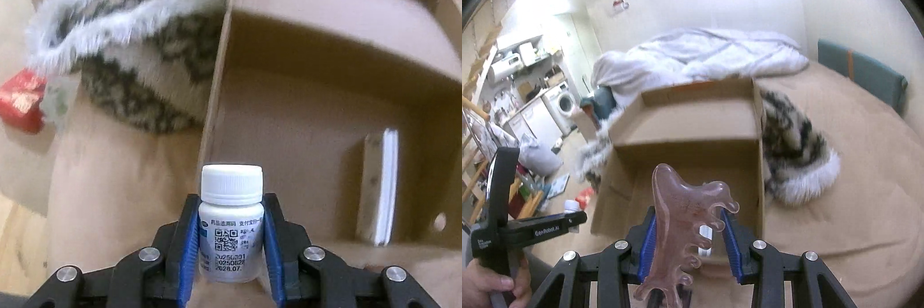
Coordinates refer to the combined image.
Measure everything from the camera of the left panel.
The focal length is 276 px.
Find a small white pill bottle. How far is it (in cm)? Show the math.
Position in the image: (232, 218)
Edge pixels: (198, 223), (263, 223)
Size in pixels = 263 - 198 = 65 px
True size ~ 2.4 cm
Distance = focal length * true size / size in pixels = 276 * 2.4 / 65 = 10.2 cm
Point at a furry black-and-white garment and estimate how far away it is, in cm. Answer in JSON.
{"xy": [144, 39], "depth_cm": 26.9}
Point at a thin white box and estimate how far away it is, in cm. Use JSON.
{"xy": [383, 186], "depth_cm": 24.9}
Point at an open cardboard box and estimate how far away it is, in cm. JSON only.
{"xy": [323, 39], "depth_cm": 22.0}
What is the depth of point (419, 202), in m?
0.283
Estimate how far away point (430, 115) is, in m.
0.293
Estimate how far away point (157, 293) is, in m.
0.065
